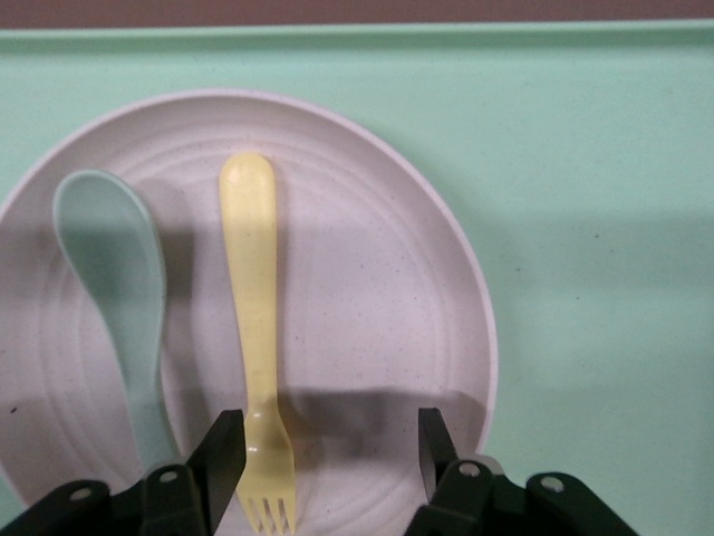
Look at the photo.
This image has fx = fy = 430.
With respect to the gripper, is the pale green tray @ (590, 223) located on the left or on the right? Right.
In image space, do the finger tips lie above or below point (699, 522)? Above.
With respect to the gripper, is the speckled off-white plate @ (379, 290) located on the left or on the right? Right.
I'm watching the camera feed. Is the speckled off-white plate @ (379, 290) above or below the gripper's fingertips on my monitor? Above.
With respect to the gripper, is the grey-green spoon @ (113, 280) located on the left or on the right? Left.
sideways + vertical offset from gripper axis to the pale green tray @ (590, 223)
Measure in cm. Right by 10.3 cm, then up by 7.7 cm.
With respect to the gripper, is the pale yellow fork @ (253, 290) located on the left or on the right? Left.
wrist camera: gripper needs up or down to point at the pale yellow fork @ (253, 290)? Up.
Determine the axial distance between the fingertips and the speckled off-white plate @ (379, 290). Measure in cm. 1.8 cm.
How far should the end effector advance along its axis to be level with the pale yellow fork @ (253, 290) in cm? 1.0 cm.
